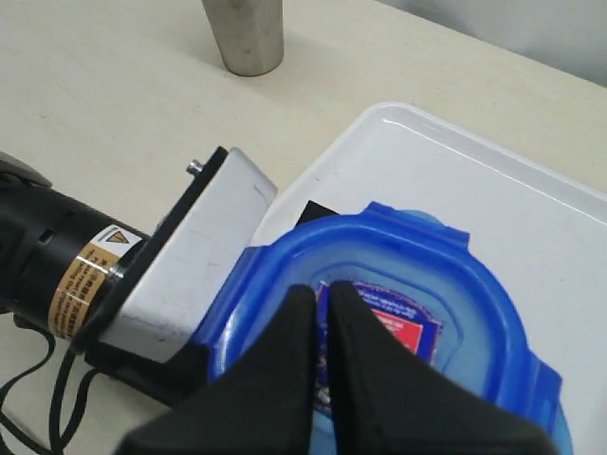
**Question:** What's the straight distance from the point at <298, 183> over to the rounded-square blue plastic lid located at <446, 285> (cm)?
**Answer:** A string stretched from the point at <298, 183> to the rounded-square blue plastic lid located at <446, 285> would measure 25.8 cm.

**Question:** Between the point at <100, 64> and the rounded-square blue plastic lid located at <446, 285>, which is further from where the shot was taken?
**Answer:** Between the rounded-square blue plastic lid located at <446, 285> and the point at <100, 64>, the one lying at greater depth is the point at <100, 64>.

**Question:** The point at <87, 367> vs the point at <85, 105>: is the first one farther from the camera? (Y/N)
**Answer:** N

**Question:** Need depth of the point at <298, 183> from the camera. Answer in cm.
**Answer:** The camera sees the point at <298, 183> at a depth of 39.0 cm.

**Question:** Check whether the distance from the camera to the point at <367, 98> is below 100 cm. (Y/N)
**Answer:** Y

